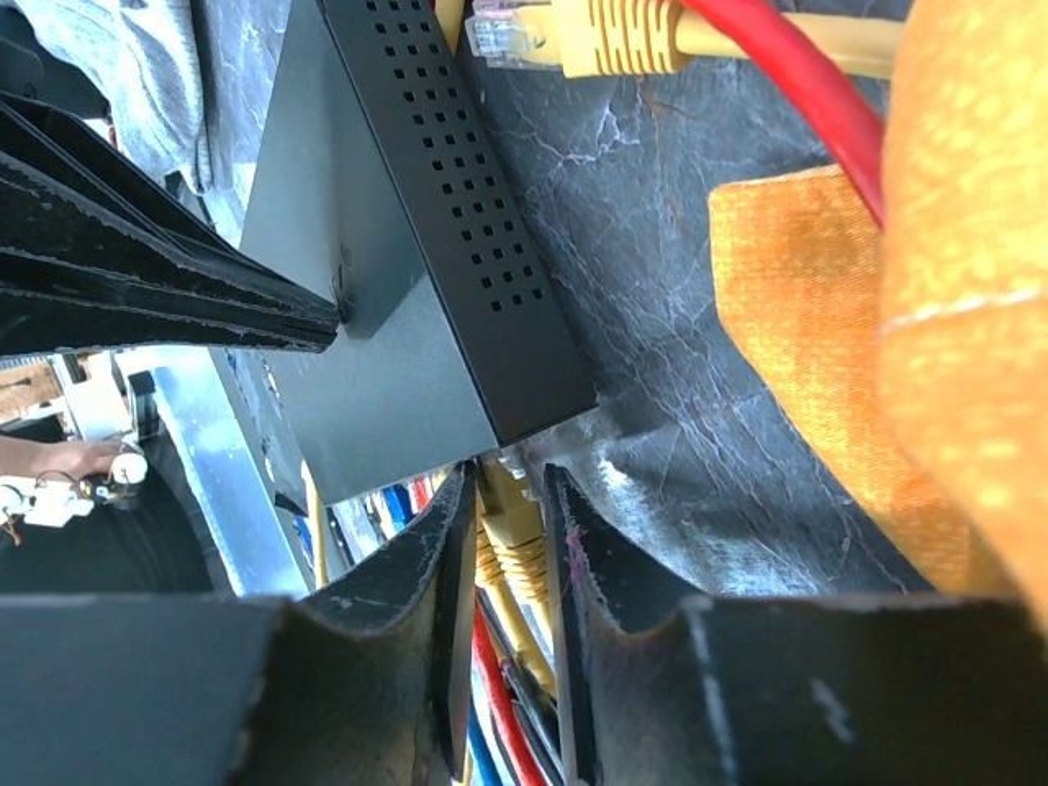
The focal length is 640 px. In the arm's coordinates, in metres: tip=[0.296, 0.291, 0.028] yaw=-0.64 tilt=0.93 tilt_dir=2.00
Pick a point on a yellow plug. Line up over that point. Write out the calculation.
Yellow plug: pixel (521, 565)
Spot straight below the gripper: (512, 484)
Offset right in the image ≈ 0.008 m
Offset up in the image ≈ -0.017 m
Image right, in the arm's axes = (cos(yaw), sin(yaw)) = (cos(-0.64), sin(-0.64)) = (0.802, -0.597)
Image up, in the arm's axes = (-sin(yaw), cos(yaw)) = (0.597, 0.802)
Move = offset right × image right + offset up × image up = 0.008 × (0.802, -0.597) + (-0.017) × (0.597, 0.802) = (-0.004, -0.018) m
New position = tip + move = (0.296, 0.291) + (-0.004, -0.018) = (0.292, 0.273) m
Distance to move = √((-0.004)² + (-0.018)²) = 0.018 m
Already lined up (within 0.02 m)? 0.018 < 0.02, so yes
